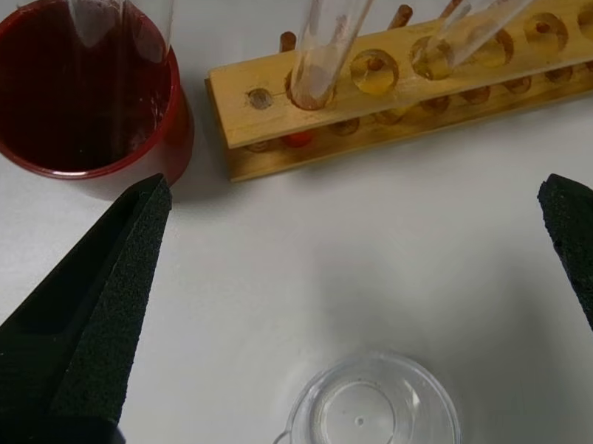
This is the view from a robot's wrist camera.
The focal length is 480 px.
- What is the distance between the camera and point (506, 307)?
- The depth is 29.2 centimetres.
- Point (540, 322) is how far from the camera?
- Somewhere near 29.2 centimetres.
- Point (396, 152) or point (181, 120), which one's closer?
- It looks like point (181, 120) is nearer.
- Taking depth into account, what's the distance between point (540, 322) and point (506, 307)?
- Just about 2.3 centimetres.
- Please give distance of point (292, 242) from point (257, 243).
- They're about 2.1 centimetres apart.
